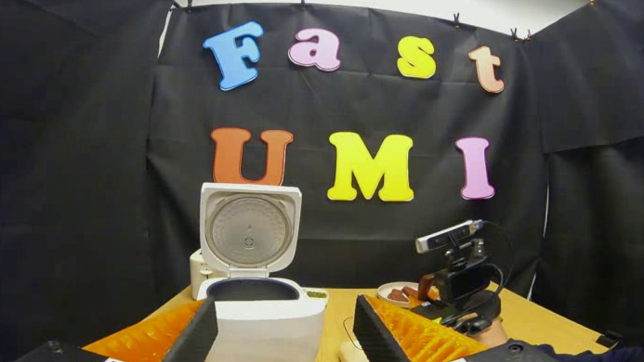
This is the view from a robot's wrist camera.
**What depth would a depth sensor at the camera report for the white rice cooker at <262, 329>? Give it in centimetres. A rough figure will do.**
41 cm

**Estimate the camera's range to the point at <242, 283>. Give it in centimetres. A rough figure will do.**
65 cm

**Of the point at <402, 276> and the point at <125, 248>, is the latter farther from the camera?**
No

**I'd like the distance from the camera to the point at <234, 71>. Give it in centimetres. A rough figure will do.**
109 cm

